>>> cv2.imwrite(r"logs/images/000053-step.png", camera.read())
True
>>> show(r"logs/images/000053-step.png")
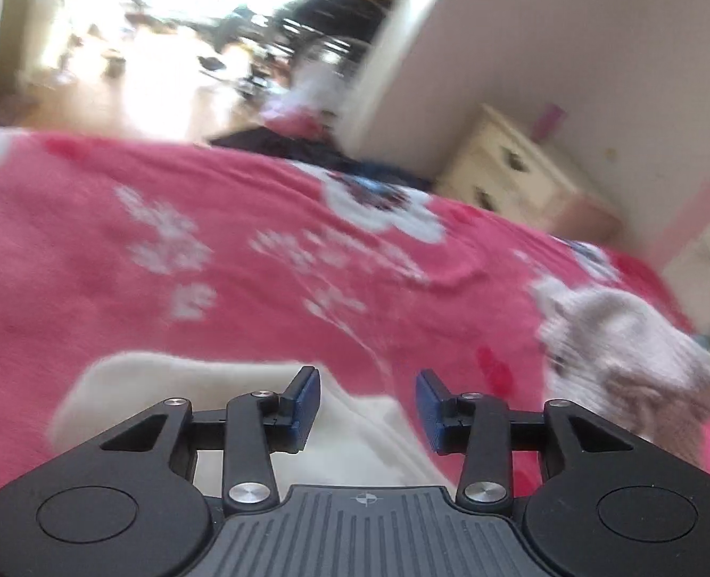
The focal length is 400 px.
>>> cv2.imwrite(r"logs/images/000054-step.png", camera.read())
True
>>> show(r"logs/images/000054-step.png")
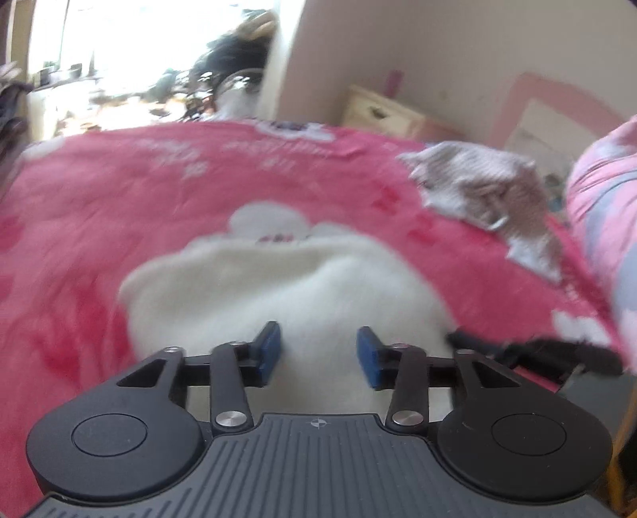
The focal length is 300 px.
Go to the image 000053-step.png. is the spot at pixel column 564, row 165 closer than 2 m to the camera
yes
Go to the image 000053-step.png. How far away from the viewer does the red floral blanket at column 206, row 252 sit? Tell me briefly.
I'd estimate 0.357 m.
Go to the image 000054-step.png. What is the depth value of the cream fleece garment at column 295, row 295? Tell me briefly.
Close to 0.193 m.
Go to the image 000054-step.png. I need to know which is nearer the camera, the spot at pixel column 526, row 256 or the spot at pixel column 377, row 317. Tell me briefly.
The spot at pixel column 377, row 317 is closest.
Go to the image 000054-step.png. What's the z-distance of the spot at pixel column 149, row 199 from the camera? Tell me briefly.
0.327 m, roughly.
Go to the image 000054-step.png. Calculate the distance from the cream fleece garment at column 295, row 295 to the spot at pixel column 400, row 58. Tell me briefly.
My estimate is 1.896 m.
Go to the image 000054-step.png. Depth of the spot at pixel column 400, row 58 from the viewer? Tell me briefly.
The depth is 1.487 m.
